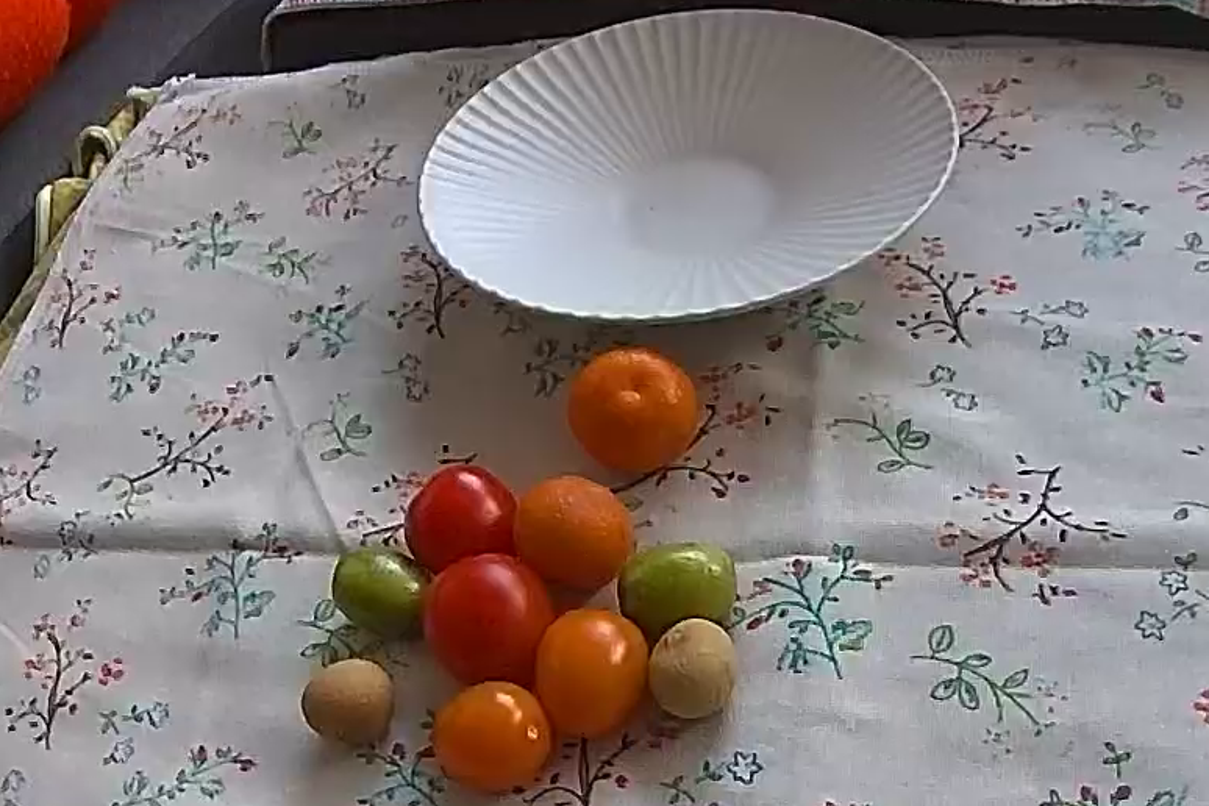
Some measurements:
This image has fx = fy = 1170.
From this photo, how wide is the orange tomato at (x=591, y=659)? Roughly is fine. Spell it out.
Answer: three centimetres
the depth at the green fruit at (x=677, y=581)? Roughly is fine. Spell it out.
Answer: thirty-four centimetres
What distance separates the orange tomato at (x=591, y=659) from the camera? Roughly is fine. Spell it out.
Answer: thirty-two centimetres
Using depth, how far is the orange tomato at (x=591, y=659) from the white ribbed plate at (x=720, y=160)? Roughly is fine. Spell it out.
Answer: twenty-six centimetres
